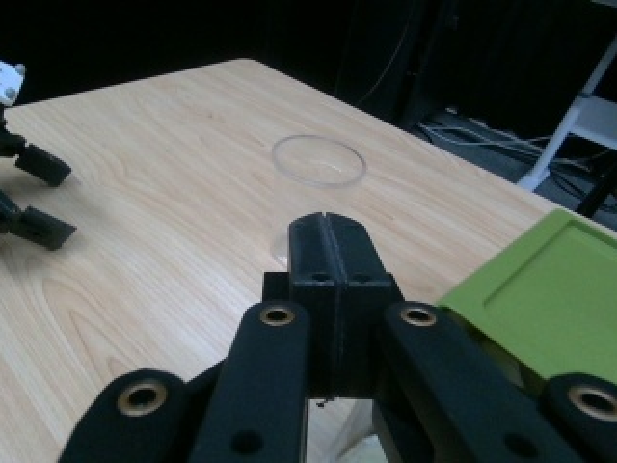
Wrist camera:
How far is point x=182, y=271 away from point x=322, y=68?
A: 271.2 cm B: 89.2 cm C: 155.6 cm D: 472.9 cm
C

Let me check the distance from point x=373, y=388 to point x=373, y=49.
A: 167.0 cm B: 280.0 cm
A

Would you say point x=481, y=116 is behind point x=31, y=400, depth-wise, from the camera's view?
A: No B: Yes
B

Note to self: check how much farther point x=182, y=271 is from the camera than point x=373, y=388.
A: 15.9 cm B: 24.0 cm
B

